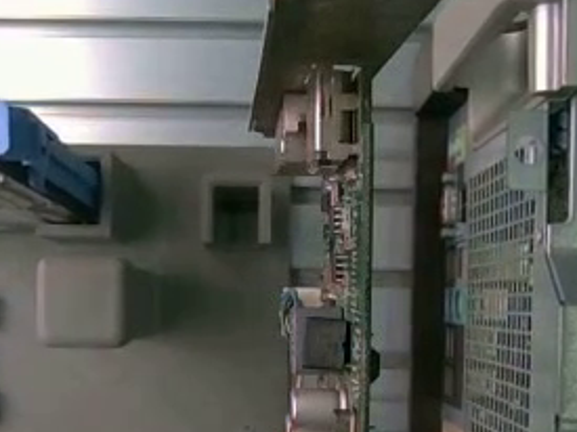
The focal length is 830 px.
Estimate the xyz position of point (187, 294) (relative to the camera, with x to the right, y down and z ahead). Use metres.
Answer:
(-0.048, 0.038, 0.396)

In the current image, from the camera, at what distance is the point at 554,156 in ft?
0.85

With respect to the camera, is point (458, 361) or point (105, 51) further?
point (105, 51)

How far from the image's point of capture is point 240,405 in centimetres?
39.1

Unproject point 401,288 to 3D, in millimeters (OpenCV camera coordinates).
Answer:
(55, 36, 404)

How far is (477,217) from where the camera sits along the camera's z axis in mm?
337

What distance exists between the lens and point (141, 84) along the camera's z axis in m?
0.41

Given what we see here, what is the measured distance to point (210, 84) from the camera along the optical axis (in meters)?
0.41

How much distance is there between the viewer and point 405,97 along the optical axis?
16.28 inches

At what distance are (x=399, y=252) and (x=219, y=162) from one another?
0.10 m

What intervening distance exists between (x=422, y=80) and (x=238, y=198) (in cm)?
9.8

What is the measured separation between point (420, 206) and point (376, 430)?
11.1cm

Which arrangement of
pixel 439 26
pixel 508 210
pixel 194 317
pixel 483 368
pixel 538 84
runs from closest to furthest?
pixel 538 84
pixel 508 210
pixel 483 368
pixel 439 26
pixel 194 317

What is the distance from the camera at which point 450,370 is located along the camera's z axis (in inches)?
14.49

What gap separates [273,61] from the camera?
0.14 meters

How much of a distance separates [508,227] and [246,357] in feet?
0.51

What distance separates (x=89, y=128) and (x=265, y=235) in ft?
0.37

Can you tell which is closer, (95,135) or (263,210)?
(263,210)

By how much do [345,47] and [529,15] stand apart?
0.15 meters

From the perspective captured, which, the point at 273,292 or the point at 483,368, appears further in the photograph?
the point at 273,292

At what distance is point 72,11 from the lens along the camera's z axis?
0.41 meters

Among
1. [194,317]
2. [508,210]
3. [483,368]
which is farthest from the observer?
[194,317]

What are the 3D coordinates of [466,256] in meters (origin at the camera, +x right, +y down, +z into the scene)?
(0.075, 0.018, 0.349)
